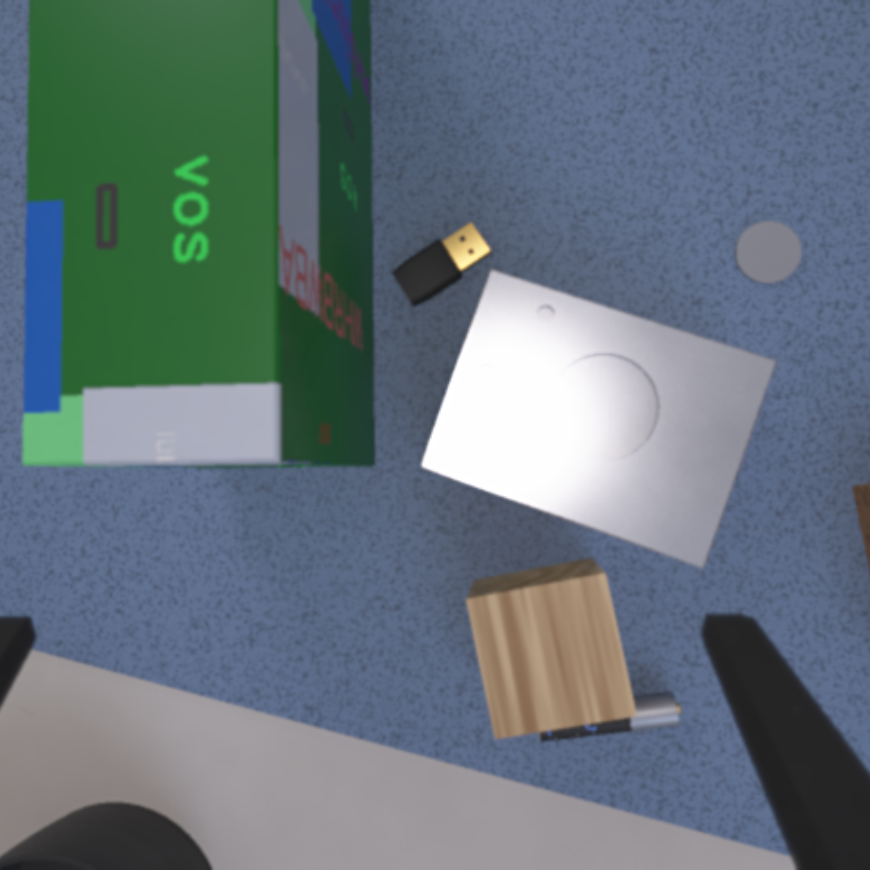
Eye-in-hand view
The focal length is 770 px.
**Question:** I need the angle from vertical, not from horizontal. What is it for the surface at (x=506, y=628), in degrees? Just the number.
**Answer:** 90

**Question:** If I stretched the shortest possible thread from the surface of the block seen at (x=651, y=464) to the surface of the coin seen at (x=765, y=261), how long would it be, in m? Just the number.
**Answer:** 0.031

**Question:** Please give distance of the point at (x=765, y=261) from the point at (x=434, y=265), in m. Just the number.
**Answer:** 0.108

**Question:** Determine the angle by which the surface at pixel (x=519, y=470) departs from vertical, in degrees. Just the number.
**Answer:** 90

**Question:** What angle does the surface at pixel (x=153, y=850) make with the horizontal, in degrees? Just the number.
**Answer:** 87

